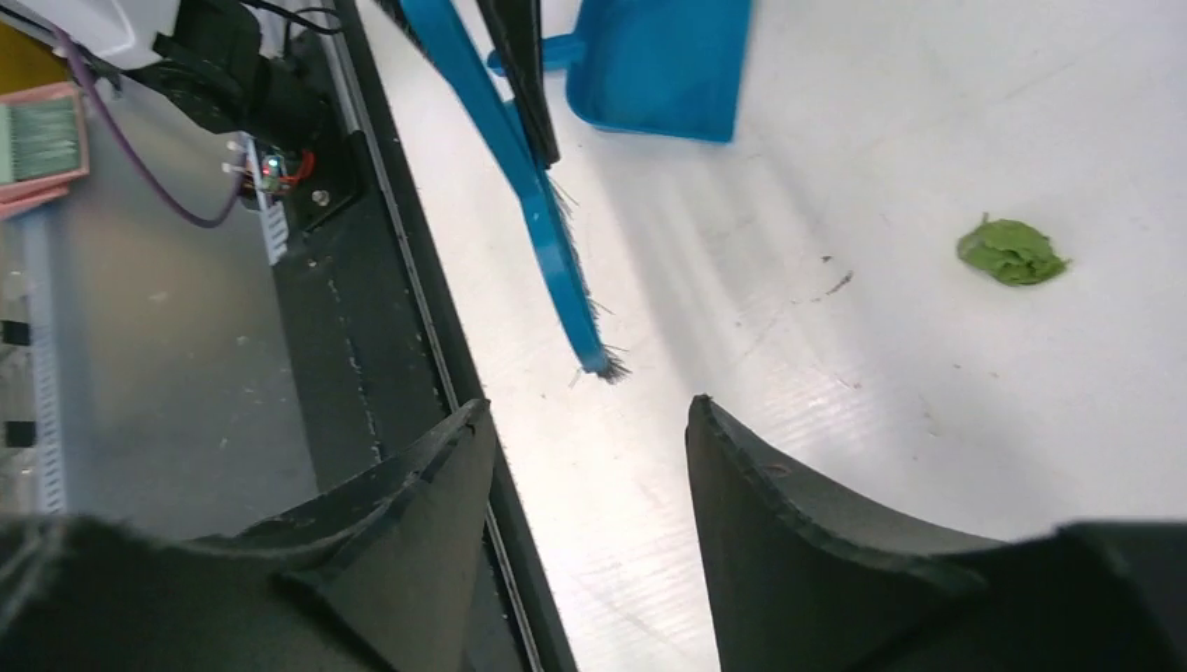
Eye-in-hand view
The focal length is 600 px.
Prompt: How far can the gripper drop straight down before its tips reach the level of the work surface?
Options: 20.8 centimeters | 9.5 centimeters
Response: 20.8 centimeters

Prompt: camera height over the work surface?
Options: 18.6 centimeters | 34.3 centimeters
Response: 34.3 centimeters

